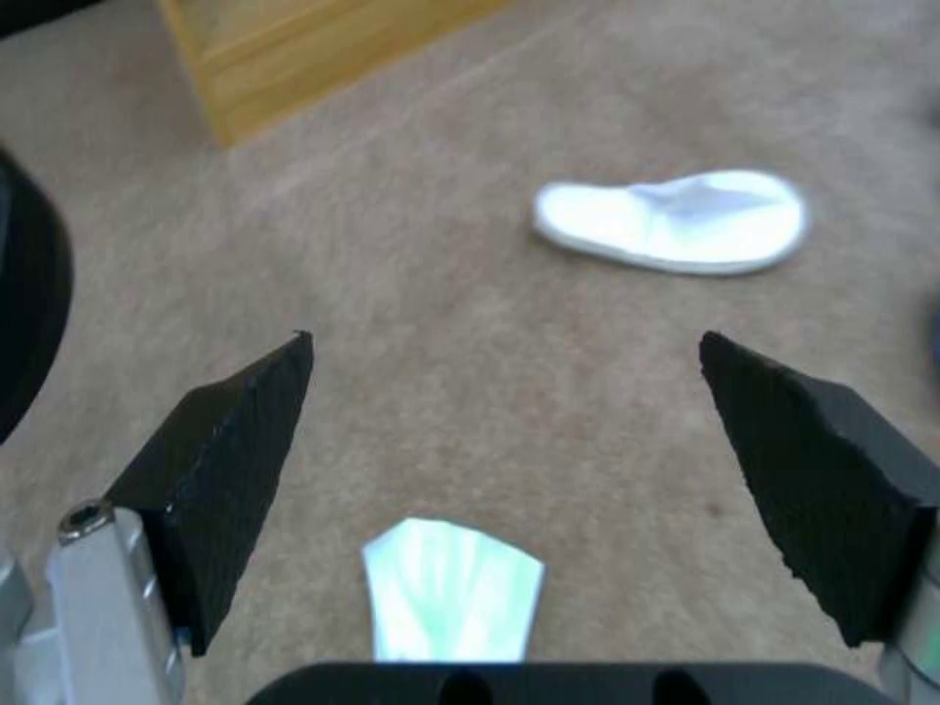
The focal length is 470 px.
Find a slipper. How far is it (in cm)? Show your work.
Pixel: (720, 221)
Opposite edges: (543, 235), (807, 217)
Size in the image = √((807 - 543)² + (235 - 217)²) = 265 px
Actual size ≈ 25.8 cm
Depth = focal length × actual size / size in the image = 470 × 25.8 / 265 = 45.8 cm
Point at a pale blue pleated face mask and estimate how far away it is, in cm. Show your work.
Pixel: (451, 590)
Opposite edges: (369, 590), (538, 591)
Size in the image = √((538 - 369)² + (591 - 590)²) = 169 px
Actual size ≈ 12.0 cm
Depth = focal length × actual size / size in the image = 470 × 12.0 / 169 = 33.4 cm
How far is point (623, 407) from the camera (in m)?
0.404
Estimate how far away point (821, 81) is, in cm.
59.6
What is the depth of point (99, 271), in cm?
54.5
